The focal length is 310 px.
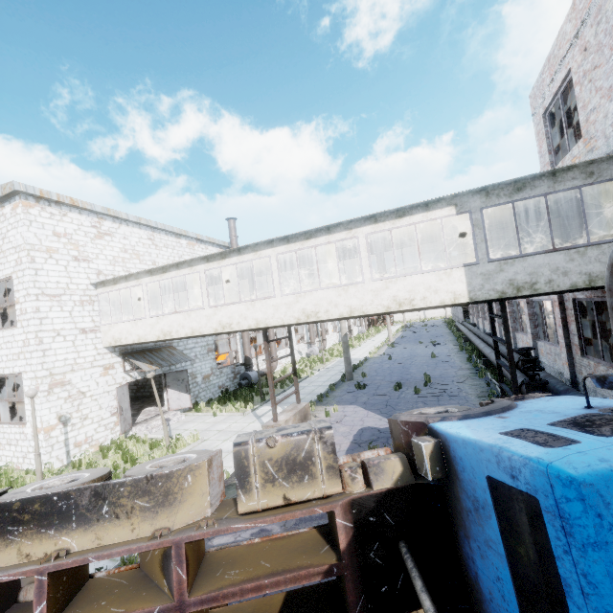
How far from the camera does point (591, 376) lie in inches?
133

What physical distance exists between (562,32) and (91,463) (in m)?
21.5

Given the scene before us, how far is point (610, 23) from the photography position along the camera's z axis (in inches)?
286

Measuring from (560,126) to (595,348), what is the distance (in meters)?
8.63

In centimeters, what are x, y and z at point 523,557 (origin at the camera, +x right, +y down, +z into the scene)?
(232, 269, 328)

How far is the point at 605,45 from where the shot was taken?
7.53 m

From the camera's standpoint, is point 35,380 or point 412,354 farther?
point 412,354

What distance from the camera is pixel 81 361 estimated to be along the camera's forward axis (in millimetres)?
13492

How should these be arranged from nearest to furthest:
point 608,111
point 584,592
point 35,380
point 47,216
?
1. point 584,592
2. point 608,111
3. point 35,380
4. point 47,216

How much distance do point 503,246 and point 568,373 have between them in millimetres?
10731

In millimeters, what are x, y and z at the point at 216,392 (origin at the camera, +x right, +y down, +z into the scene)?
(-6195, 5930, 21203)

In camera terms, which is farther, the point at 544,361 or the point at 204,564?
the point at 544,361

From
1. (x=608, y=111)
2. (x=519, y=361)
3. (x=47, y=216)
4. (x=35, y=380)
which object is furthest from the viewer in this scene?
(x=519, y=361)

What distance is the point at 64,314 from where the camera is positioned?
13117 mm

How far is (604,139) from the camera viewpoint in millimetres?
8086

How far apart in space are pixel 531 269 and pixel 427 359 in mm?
18188

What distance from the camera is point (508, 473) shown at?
275cm

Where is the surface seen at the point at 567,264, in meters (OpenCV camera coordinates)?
(6.58, -1.05, 7.73)

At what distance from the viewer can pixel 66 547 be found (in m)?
3.66

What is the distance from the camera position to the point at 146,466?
457 cm

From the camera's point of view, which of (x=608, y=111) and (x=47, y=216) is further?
(x=47, y=216)

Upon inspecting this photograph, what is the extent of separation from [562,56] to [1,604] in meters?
17.4

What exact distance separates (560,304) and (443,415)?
11.4 m
